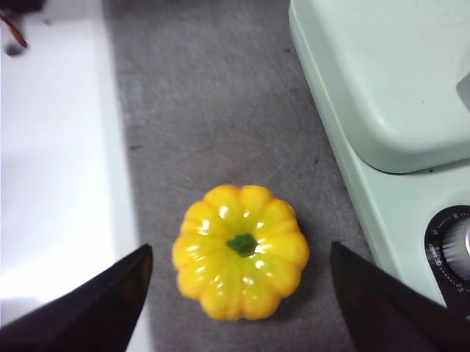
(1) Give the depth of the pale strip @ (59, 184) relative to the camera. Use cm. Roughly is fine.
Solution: 25 cm.
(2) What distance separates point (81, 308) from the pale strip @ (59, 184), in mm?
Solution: 201 mm.
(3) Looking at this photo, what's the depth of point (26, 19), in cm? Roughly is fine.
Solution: 32 cm.
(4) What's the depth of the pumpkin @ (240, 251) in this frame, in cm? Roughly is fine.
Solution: 18 cm.
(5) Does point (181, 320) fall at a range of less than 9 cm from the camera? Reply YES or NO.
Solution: NO.
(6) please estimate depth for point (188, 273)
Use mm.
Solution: 177 mm.
